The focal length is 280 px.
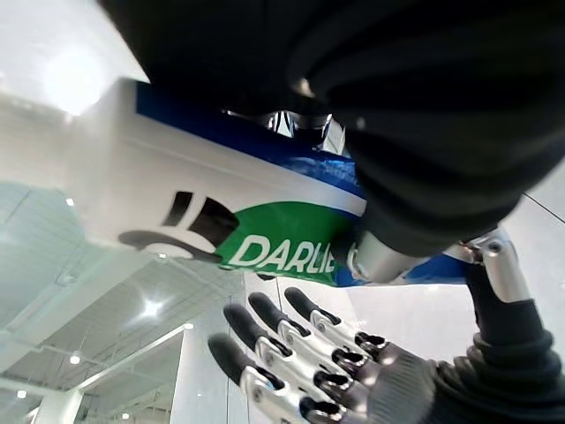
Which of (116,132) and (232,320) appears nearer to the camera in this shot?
(116,132)

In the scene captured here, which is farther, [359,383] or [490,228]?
[359,383]

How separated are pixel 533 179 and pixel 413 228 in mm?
25

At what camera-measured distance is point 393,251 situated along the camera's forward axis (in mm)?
90

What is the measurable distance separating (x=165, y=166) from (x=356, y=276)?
86mm

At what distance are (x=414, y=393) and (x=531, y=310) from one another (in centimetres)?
6.9

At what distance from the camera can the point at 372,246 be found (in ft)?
0.316

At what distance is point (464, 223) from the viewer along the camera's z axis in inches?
2.54

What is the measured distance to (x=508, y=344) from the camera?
129mm

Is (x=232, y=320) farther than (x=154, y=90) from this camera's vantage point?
Yes

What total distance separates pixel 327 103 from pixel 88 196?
6.5 centimetres

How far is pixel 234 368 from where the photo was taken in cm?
14.4

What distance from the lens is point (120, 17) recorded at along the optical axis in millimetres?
54

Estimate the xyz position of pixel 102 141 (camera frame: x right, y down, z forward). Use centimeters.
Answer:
(-4.5, -2.1, 6.8)

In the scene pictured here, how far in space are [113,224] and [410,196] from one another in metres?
0.079

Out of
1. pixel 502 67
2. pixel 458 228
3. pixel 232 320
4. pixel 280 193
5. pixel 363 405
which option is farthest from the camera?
pixel 232 320

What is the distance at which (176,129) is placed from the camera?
0.070 metres

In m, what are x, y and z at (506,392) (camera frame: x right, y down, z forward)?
(0.096, 0.072, 0.123)

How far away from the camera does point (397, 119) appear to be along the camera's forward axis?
51mm

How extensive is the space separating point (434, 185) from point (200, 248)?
0.072 meters

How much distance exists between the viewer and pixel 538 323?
12.9 cm

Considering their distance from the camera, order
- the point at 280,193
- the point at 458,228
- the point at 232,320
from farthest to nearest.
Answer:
1. the point at 232,320
2. the point at 280,193
3. the point at 458,228

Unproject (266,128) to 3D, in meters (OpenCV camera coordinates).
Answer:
(-0.007, -0.031, 0.085)
